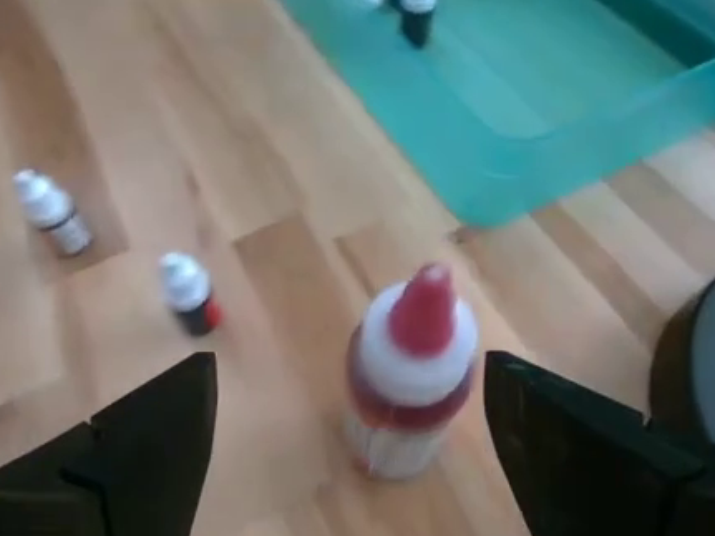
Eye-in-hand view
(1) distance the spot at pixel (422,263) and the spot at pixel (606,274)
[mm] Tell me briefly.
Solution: Best guess: 81 mm.
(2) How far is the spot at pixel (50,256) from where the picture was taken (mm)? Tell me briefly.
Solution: Somewhere near 247 mm.
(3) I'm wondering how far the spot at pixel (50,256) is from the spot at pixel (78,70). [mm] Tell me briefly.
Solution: Around 139 mm, point to point.
